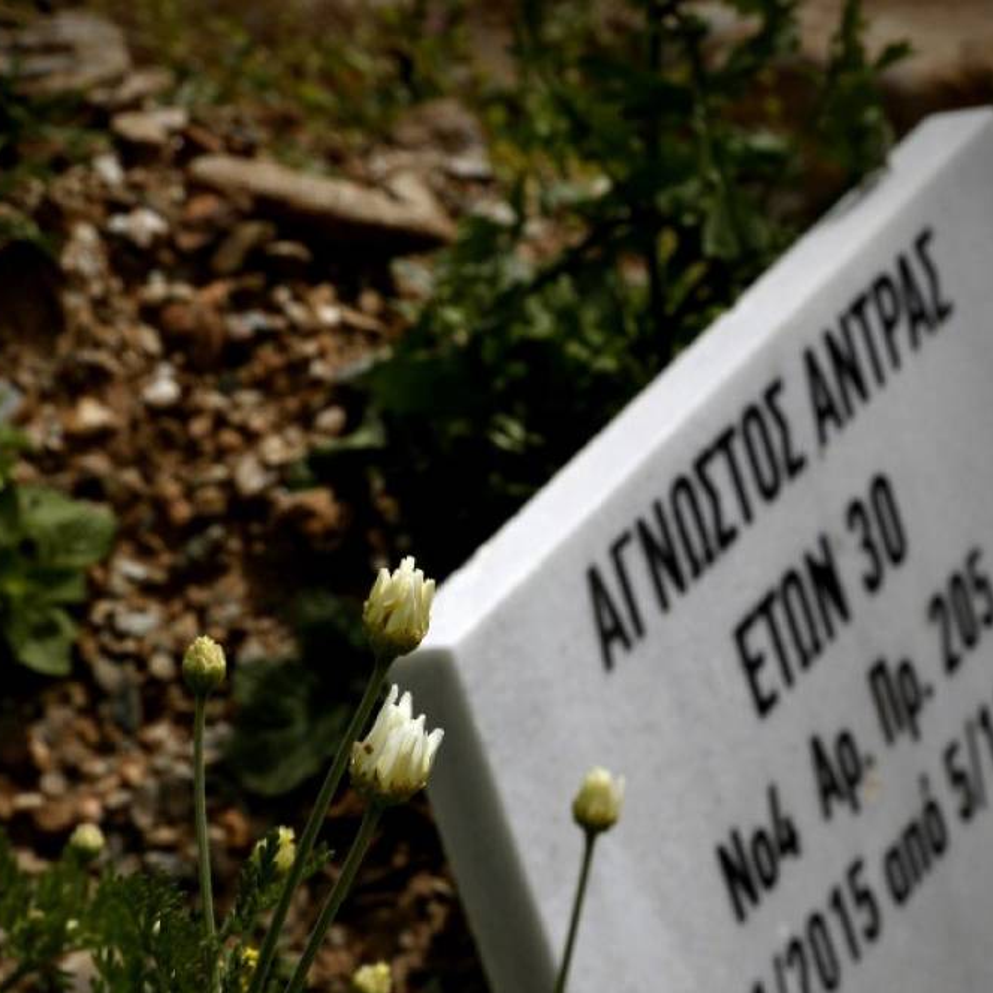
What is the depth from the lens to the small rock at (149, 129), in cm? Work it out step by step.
Edge pixels: (110, 125), (187, 125)
True size parallel to the image plane: about 11.6 cm
Apparent size = 187 - 110 = 77 px
Focal length: about 1740 px
Depth = focal length * true size / apparent size = 1740 * 11.6 / 77 = 262.1 cm
